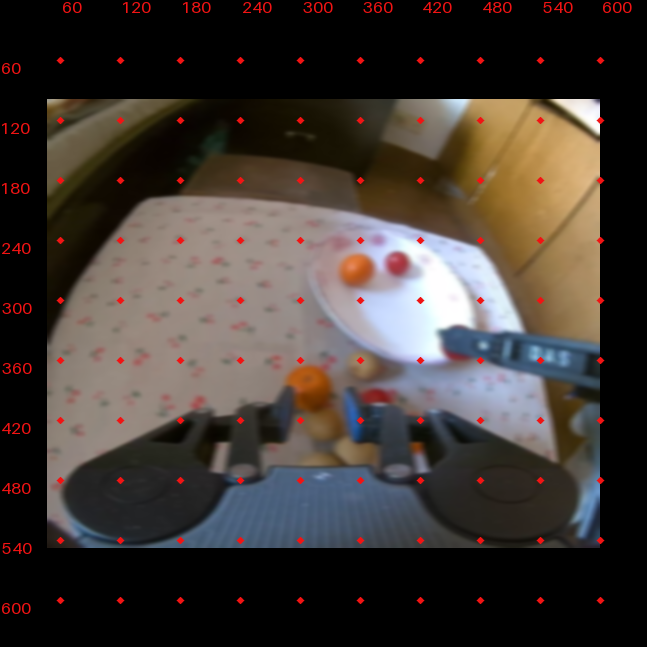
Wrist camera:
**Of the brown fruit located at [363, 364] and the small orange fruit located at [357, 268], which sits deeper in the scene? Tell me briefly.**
the small orange fruit

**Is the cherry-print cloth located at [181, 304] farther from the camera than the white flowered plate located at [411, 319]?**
Nope

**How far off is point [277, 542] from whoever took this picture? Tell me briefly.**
3.7 cm from the camera.

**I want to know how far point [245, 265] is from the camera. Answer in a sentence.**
It's roughly 27.0 cm from the lens.

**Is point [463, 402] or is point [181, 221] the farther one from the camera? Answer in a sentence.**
It's point [181, 221].

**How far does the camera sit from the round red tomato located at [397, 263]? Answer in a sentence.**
The round red tomato located at [397, 263] sits about 29.1 cm away.

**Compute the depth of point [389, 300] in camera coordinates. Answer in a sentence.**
It's roughly 28.2 cm from the lens.

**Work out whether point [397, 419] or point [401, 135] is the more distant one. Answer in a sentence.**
That's point [401, 135].

